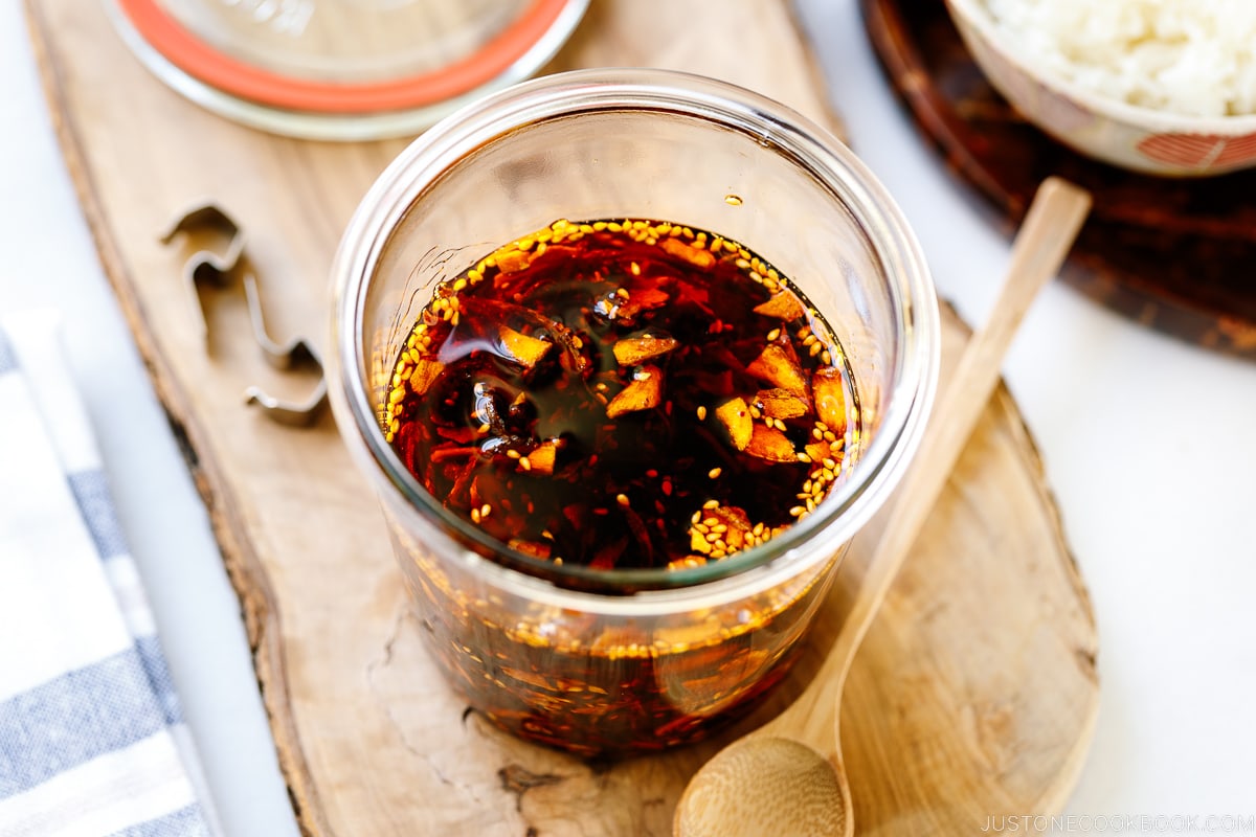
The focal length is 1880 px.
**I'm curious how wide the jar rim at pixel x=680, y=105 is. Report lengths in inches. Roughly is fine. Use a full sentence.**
The width of the jar rim at pixel x=680, y=105 is 4 in.

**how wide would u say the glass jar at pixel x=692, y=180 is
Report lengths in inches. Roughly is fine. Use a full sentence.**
The glass jar at pixel x=692, y=180 is approximately 4 in in width.

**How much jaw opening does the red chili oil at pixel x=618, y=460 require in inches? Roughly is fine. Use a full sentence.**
A grasp on the red chili oil at pixel x=618, y=460 requires a jaw opening of about 3 in.

